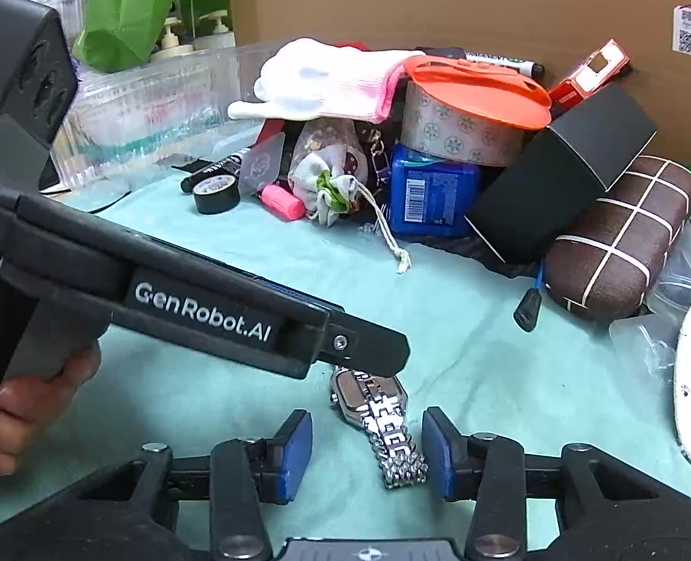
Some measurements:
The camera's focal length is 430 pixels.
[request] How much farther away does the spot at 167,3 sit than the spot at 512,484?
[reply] Compared with the spot at 512,484, the spot at 167,3 is farther from the lens by 43.3 cm.
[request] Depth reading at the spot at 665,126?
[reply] The spot at 665,126 sits 27.0 cm from the camera.
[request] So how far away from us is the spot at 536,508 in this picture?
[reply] The spot at 536,508 appears at a camera distance of 12.0 cm.
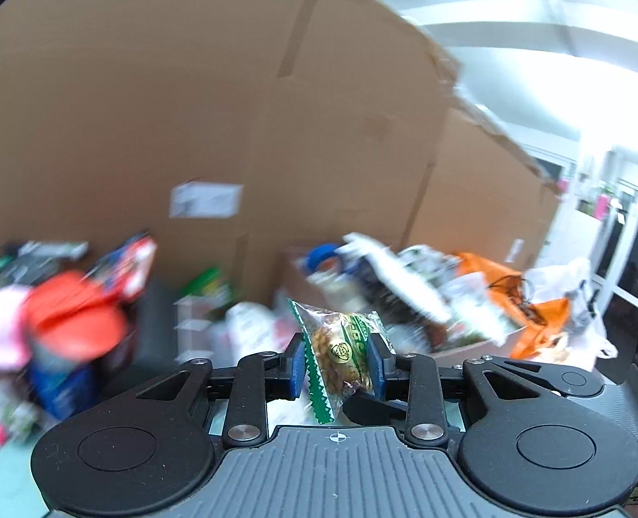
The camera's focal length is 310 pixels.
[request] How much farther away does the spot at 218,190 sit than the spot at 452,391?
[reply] Compared with the spot at 452,391, the spot at 218,190 is farther from the lens by 28.2 cm.
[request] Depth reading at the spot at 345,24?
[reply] The spot at 345,24 sits 33.5 cm from the camera.
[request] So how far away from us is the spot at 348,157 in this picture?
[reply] The spot at 348,157 appears at a camera distance of 44.7 cm.
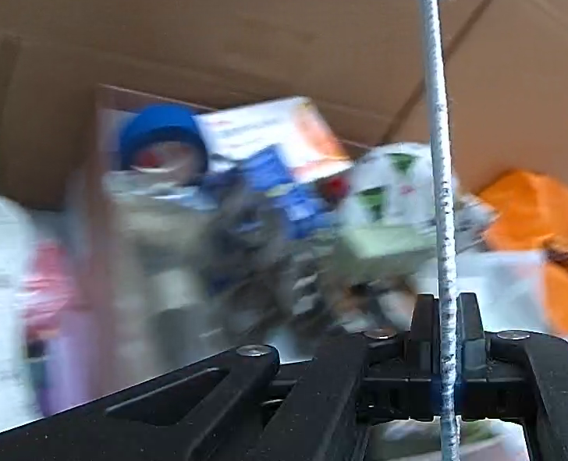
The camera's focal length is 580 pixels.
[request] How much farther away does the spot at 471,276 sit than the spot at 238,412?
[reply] Compared with the spot at 238,412, the spot at 471,276 is farther from the lens by 25.9 cm.
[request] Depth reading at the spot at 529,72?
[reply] The spot at 529,72 sits 51.6 cm from the camera.
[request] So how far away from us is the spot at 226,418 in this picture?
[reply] The spot at 226,418 appears at a camera distance of 8.3 cm.
